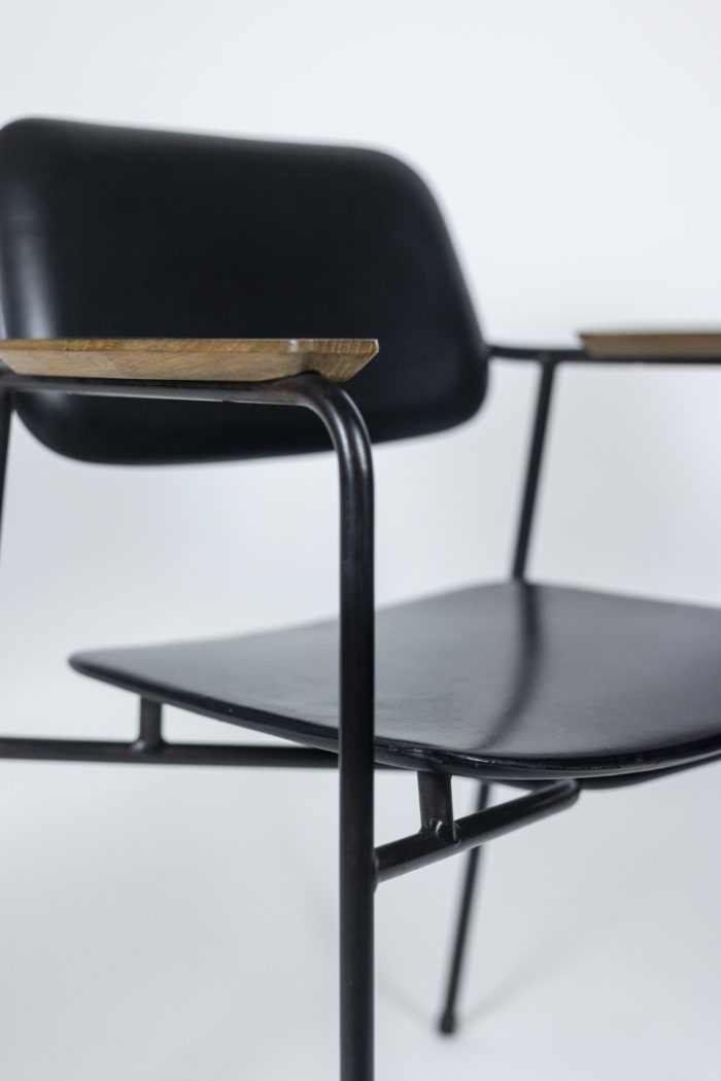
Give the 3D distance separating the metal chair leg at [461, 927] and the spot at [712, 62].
They're about 1.23 meters apart.
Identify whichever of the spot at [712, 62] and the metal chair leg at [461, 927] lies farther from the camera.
The spot at [712, 62] is the farther one.
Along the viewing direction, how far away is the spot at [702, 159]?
2.85 meters.
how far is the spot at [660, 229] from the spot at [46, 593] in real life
Best guess: 0.91 meters.
